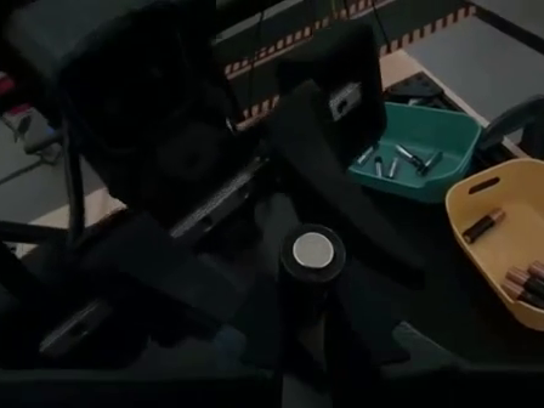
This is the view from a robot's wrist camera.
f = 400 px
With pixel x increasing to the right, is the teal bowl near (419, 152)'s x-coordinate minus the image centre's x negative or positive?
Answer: positive
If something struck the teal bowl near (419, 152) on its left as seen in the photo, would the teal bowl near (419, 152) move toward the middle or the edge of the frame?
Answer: the edge
